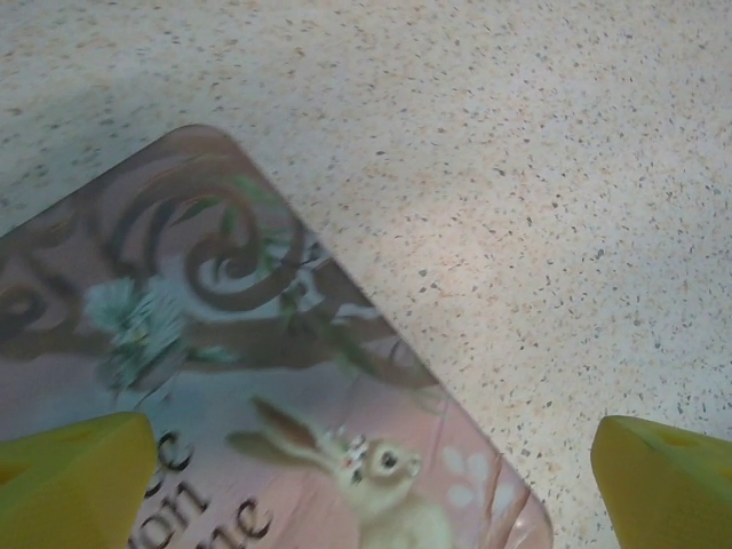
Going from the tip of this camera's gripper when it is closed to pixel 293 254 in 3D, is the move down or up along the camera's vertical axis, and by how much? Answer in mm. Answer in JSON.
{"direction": "up", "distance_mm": 40}

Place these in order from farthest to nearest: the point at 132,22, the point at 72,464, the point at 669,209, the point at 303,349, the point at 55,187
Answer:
1. the point at 669,209
2. the point at 132,22
3. the point at 55,187
4. the point at 303,349
5. the point at 72,464

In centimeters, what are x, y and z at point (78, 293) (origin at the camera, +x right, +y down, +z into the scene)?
(-8.1, 0.5, 12.4)

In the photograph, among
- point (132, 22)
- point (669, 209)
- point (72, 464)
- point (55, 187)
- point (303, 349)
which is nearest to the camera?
point (72, 464)

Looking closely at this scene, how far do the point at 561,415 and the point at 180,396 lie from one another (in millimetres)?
194

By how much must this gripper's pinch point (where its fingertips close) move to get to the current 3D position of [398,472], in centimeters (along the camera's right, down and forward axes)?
(0.8, 2.4, 3.7)

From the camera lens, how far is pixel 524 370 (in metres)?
0.23

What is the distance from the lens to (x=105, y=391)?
4.74 inches

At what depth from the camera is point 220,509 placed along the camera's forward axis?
0.12 m

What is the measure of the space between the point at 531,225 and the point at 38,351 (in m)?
0.23

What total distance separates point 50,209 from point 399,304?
0.502ft

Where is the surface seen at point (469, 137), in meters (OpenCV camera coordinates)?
(0.060, -0.079, 0.258)

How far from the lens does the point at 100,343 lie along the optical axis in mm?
122

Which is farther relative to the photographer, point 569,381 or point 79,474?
point 569,381

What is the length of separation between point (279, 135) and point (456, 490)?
18.8cm

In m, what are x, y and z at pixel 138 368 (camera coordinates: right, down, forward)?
(-0.063, 0.026, 0.123)

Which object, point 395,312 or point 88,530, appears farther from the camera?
point 395,312

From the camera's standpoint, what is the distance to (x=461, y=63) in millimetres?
267

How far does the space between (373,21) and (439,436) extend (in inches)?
9.31

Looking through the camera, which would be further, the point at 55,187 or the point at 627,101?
the point at 627,101

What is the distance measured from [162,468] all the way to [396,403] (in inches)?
2.64

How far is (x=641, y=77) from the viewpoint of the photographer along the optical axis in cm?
29.2

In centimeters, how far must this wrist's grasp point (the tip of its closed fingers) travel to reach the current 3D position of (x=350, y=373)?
4.1

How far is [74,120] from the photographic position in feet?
0.71

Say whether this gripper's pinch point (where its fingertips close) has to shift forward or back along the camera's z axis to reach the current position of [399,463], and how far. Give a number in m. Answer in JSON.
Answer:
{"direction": "forward", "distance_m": 0.038}

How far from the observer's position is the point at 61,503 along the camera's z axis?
0.07 m

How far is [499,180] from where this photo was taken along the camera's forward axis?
256mm
